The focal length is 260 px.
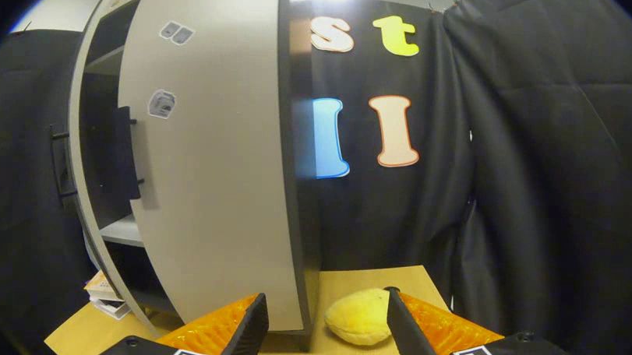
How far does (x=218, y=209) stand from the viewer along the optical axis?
0.335 meters

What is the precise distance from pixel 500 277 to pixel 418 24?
4.321 feet

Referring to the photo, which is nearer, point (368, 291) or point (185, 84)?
point (185, 84)

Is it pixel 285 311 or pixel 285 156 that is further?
pixel 285 311

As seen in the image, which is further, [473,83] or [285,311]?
[473,83]

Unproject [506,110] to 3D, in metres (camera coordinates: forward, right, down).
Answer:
(0.639, 0.646, -0.277)

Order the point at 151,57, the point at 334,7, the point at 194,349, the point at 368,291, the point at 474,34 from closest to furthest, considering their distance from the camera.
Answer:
the point at 194,349, the point at 151,57, the point at 368,291, the point at 474,34, the point at 334,7

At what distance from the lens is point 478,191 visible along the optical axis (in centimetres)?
82.8

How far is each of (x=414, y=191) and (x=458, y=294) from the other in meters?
0.537

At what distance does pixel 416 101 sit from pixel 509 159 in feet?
1.498

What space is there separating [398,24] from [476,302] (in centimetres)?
140.2

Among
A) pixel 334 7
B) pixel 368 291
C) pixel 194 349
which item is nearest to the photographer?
pixel 194 349

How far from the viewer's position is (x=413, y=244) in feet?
3.085

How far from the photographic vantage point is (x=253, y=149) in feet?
1.030

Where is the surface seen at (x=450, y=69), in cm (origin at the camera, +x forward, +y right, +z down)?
(91.0, 59.3, -56.5)

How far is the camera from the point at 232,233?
34.5 cm

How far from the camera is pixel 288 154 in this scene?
1.045ft

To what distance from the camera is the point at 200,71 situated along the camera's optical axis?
0.280 m

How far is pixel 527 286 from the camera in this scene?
49.4cm

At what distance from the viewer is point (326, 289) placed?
715 mm

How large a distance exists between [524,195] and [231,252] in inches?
32.69

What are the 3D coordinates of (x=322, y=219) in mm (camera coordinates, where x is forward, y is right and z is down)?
(881, 22, 169)

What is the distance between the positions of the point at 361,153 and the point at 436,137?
334 mm
